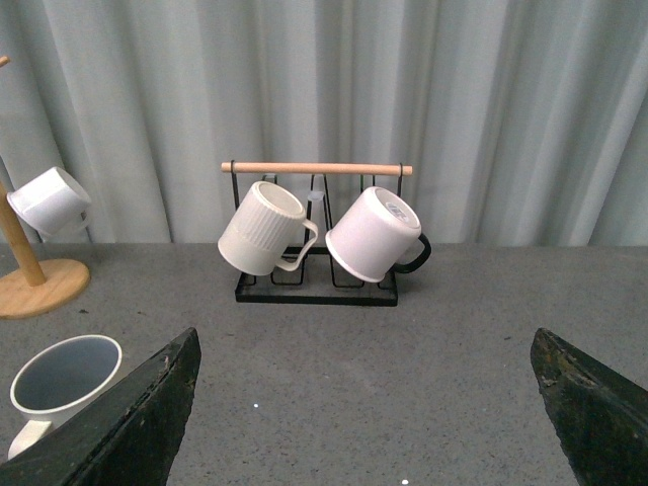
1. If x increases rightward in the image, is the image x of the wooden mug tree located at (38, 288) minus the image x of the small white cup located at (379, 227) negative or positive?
negative
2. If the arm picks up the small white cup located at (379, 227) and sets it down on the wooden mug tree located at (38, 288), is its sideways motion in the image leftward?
yes
